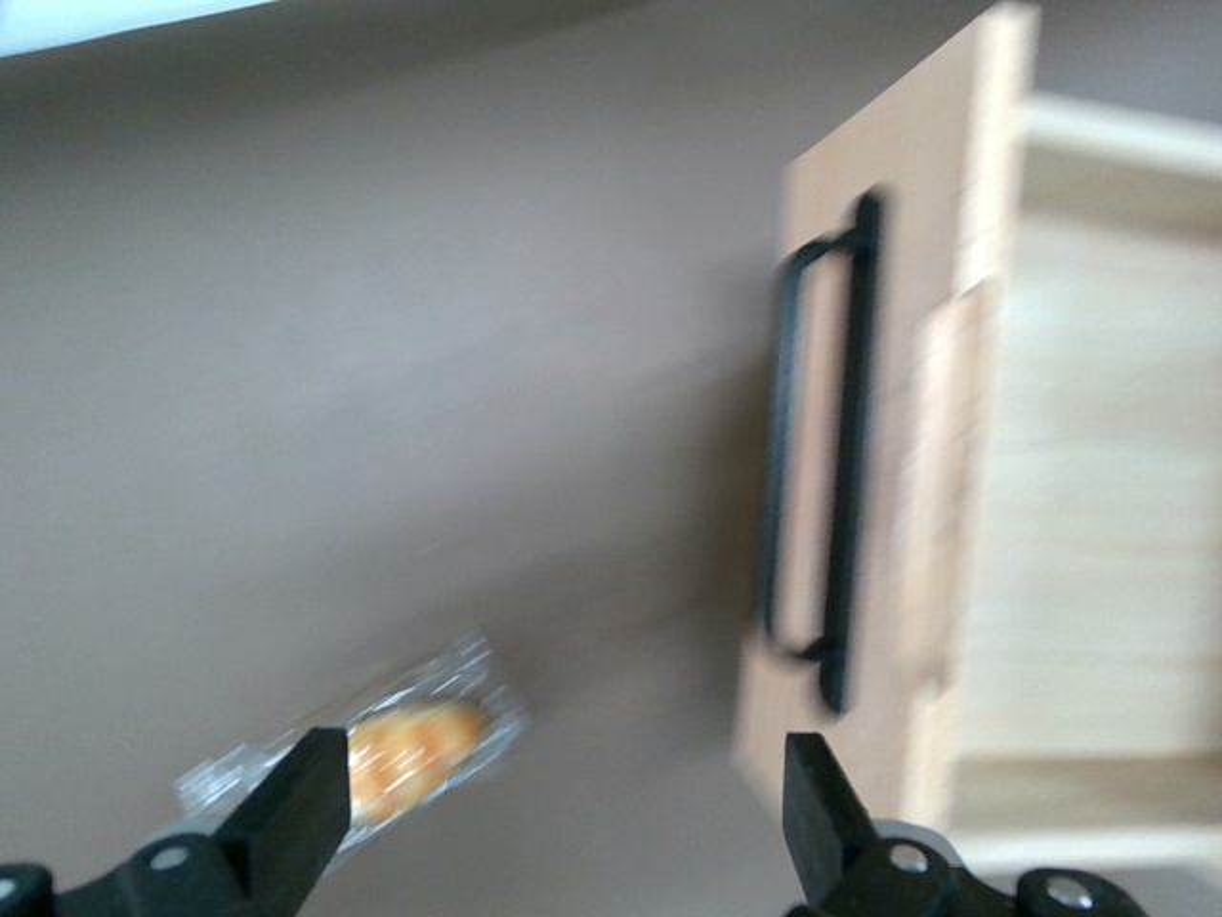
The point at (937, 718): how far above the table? about 29 cm
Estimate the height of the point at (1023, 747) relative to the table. about 17 cm
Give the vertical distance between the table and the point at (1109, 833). about 25 cm
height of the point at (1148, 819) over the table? about 24 cm
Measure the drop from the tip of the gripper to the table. about 35 cm
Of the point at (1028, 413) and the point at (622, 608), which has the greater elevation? the point at (1028, 413)
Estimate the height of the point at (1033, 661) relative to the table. about 17 cm
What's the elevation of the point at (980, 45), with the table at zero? about 29 cm
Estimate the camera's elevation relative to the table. about 51 cm
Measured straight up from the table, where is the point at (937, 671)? about 29 cm
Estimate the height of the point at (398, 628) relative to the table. about 0 cm
